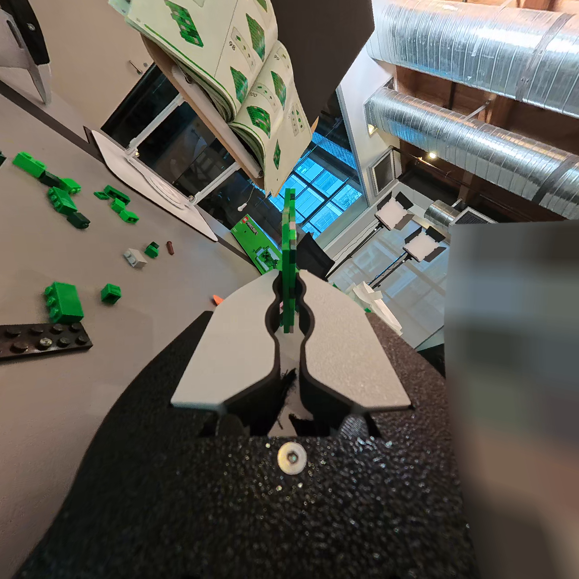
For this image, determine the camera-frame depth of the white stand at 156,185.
It's 43.3 cm away.
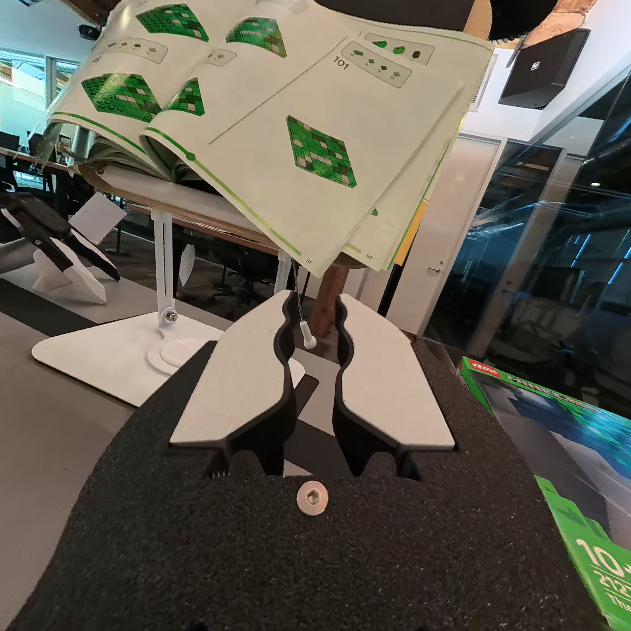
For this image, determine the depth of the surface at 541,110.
It's 274.1 cm away.
